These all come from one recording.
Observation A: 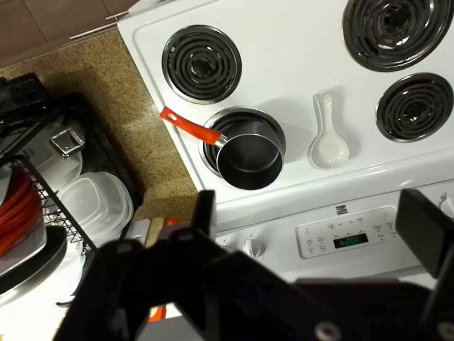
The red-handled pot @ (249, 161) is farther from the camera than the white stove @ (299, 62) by 12.4 cm.
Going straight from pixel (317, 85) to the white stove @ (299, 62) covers 7.1 cm.
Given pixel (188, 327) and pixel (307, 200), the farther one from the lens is pixel (307, 200).
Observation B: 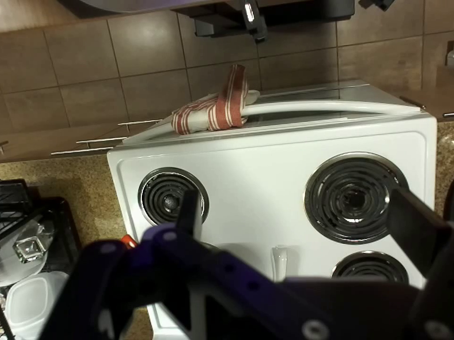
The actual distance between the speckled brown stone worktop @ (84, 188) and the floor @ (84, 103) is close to 96.1 cm.
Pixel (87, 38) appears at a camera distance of 165.5 cm.
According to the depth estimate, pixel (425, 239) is 12.9 cm from the camera.
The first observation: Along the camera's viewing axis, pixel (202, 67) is 81.1 cm out.
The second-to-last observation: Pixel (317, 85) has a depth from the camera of 81.4 cm.
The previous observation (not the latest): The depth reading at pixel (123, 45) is 82.2 cm.
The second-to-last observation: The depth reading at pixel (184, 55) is 79.8 cm.
